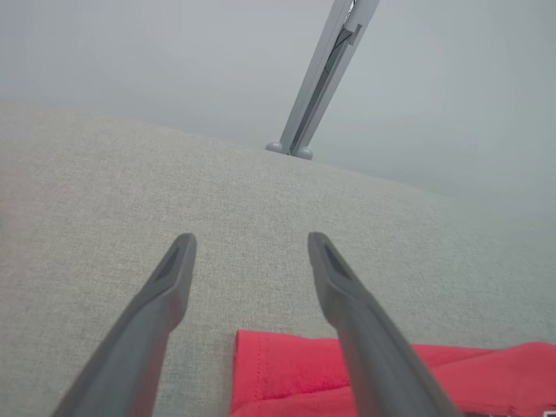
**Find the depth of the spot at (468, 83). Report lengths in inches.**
Its depth is about 24.1 in.

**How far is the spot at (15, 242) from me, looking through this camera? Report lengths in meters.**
0.172 m from the camera.

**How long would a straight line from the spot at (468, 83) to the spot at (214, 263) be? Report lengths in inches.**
Somewhere around 26.5 in.

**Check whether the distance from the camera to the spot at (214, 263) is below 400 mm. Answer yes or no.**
yes

